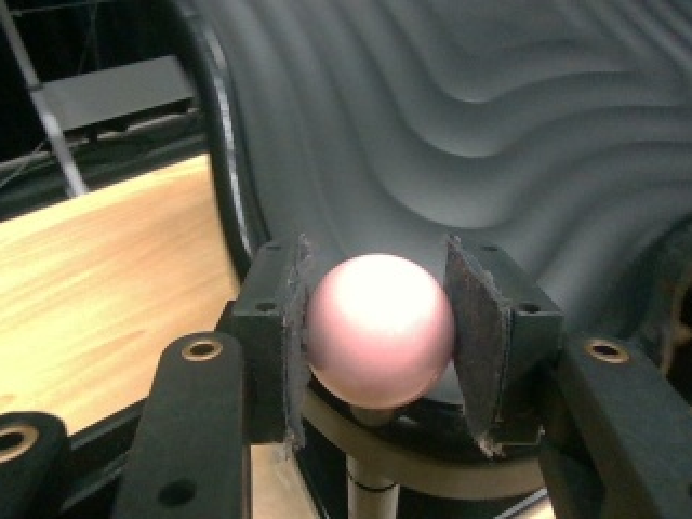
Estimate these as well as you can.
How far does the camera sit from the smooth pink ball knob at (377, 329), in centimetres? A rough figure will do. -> ~8 centimetres
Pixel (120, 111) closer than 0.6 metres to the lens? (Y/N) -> N
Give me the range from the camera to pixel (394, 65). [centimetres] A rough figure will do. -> ~20 centimetres
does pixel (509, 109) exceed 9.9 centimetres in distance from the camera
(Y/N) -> Y
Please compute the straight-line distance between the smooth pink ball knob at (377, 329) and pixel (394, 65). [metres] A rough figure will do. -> ~0.15 metres
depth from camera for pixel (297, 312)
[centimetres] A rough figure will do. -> ~9 centimetres
